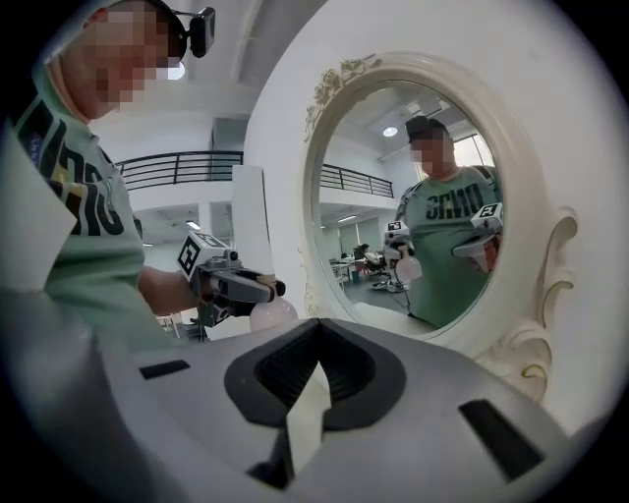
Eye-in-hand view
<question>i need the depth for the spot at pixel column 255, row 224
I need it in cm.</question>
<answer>112.7</answer>
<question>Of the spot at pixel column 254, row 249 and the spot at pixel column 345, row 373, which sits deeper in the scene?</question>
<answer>spot at pixel column 254, row 249</answer>
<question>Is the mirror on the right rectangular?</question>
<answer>No, the mirror is oval.</answer>
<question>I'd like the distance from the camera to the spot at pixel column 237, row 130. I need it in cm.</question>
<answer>324.1</answer>
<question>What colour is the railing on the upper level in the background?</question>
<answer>The railing is black.</answer>
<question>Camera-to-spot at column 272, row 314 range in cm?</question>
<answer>20.3</answer>
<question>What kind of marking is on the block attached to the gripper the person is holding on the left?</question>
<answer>It has a black-and-white square marker pattern, like a printed tracking tag.</answer>
